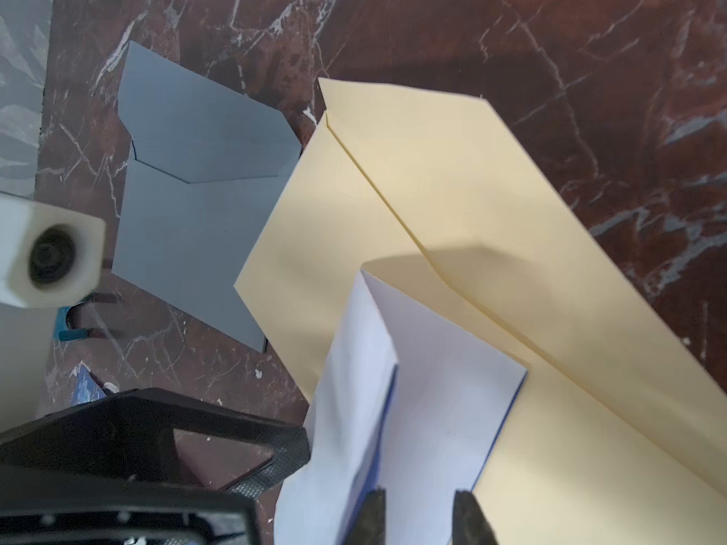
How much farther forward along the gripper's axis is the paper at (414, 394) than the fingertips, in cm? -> Around 5.7 centimeters
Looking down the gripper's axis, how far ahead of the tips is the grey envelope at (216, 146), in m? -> Around 0.192 meters
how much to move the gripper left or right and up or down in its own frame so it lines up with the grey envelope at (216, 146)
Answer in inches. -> Left 5.2 inches and up 2.4 inches
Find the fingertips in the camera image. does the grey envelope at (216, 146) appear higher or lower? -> Higher
